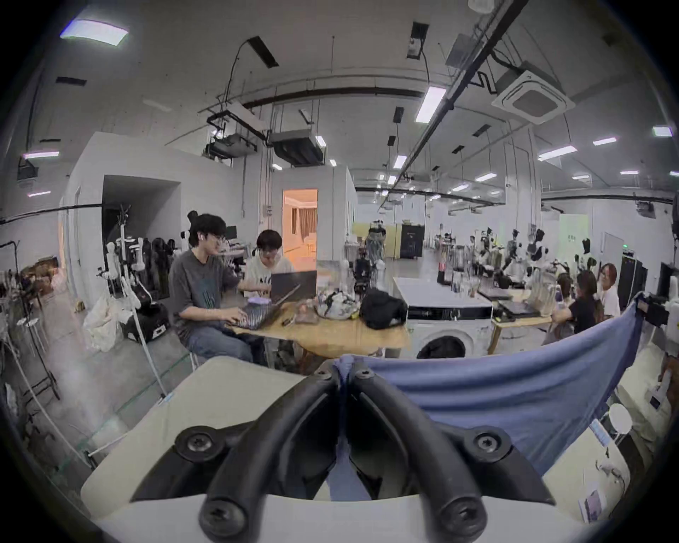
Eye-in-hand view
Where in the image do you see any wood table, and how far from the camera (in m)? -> (331, 331), 1.00 m
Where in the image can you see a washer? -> (449, 322)
